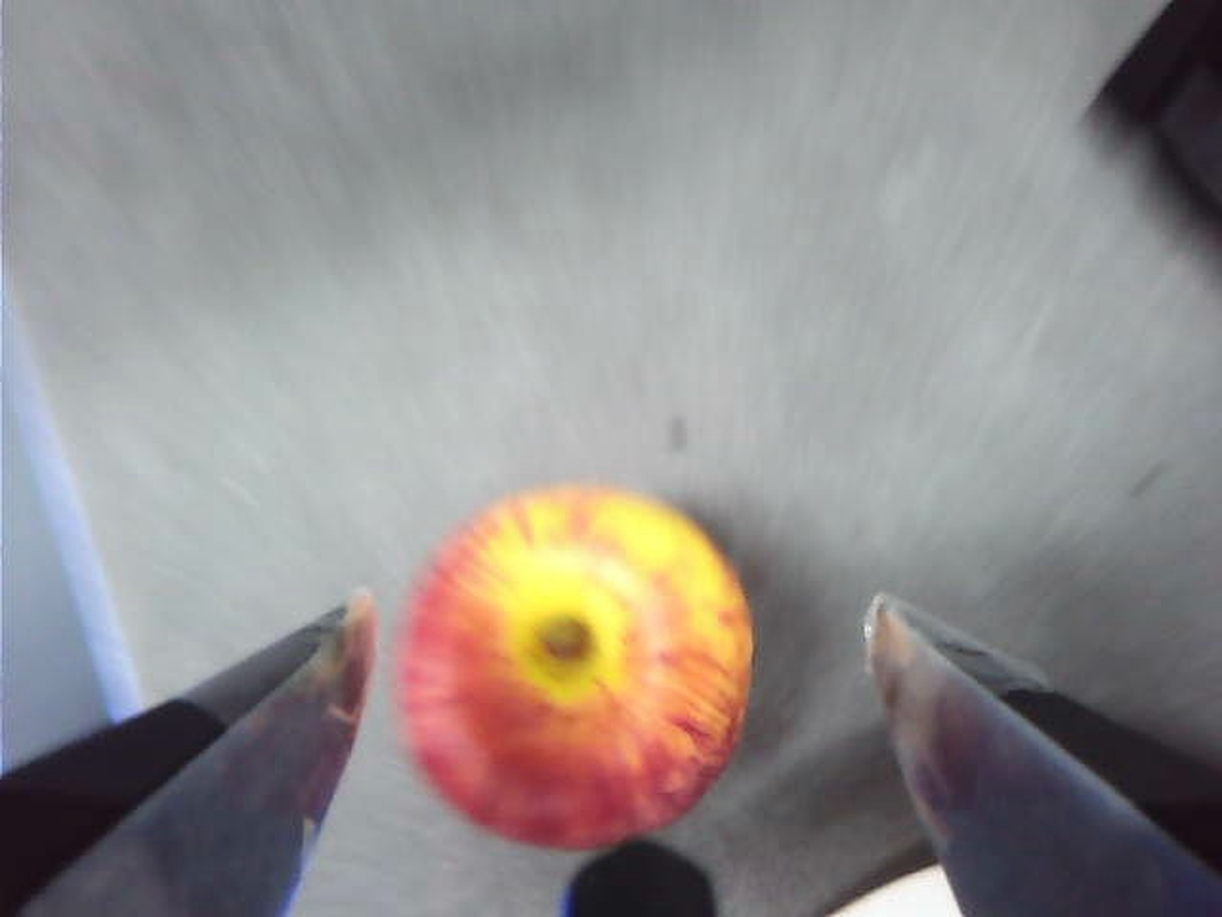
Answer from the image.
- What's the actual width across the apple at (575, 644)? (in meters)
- The apple at (575, 644): about 0.066 m.
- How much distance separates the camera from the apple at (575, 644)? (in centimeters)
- 15.5 cm or so.
